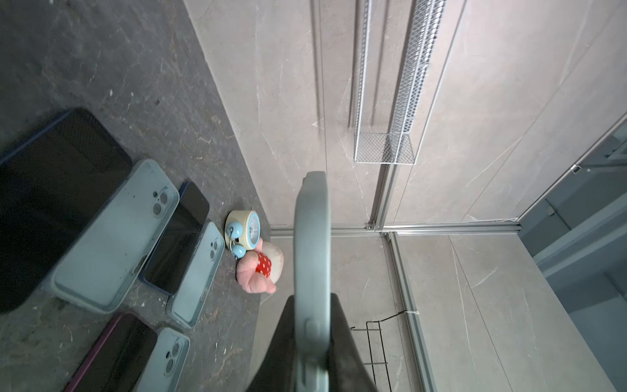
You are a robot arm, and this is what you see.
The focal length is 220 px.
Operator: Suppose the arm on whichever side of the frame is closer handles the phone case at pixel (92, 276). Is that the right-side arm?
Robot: no
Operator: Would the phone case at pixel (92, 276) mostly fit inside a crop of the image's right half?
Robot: no
